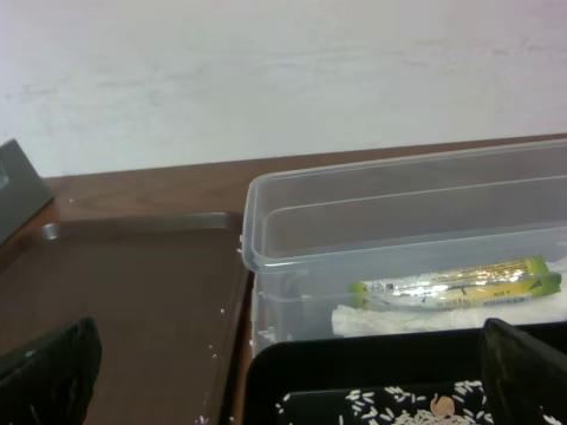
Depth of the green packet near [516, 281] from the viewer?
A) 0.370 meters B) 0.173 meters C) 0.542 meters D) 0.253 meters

D

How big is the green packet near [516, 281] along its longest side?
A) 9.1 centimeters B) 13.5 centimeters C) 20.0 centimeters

B

